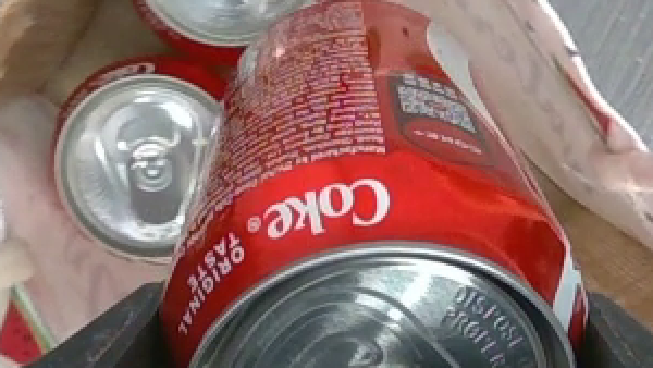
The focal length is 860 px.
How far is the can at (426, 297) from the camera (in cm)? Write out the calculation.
Actual size ≈ 5.8 cm
Edges: (188, 222), (572, 343)
Size in pixels = √((572 - 188)² + (343 - 222)²) = 403 px
Distance = focal length × actual size / size in pixels = 860 × 5.8 / 403 = 12.4 cm
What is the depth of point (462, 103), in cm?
14.3
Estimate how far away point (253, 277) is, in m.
0.111
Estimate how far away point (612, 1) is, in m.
0.363
